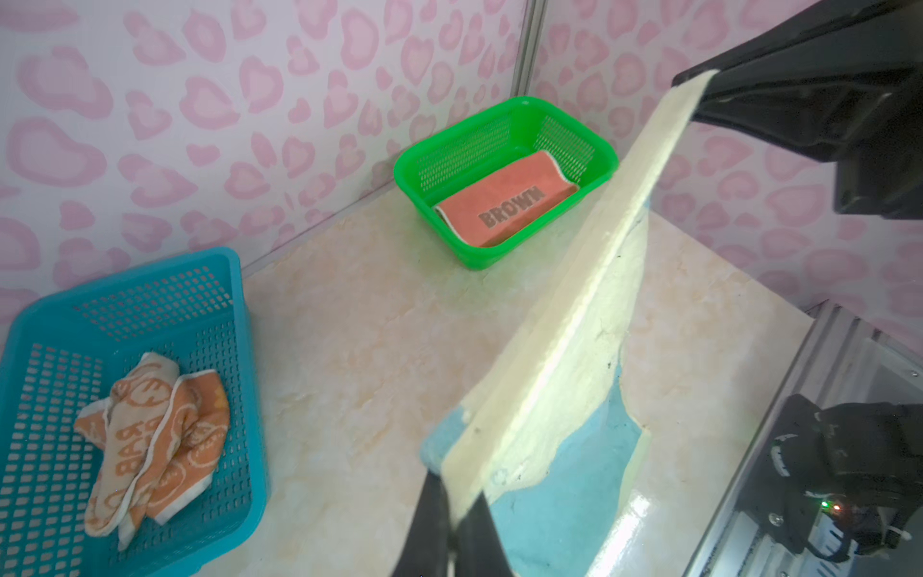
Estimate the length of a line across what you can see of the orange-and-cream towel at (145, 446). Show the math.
True span ≈ 15.6 cm
Endpoints: (104, 399), (192, 499)
Span in the image = √((192 − 104)² + (499 − 399)²) = 133 px
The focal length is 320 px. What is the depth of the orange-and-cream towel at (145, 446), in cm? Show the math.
Depth = focal length × true span ÷ span in the image = 320 × 15.6 ÷ 133 = 37.5 cm
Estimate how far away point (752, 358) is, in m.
0.516
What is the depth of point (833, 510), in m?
0.412
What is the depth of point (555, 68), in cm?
73.0
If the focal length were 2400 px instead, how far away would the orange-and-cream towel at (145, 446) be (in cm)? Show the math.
Depth = focal length × true span ÷ span in the image = 2400 × 15.6 ÷ 133 = 281.5 cm
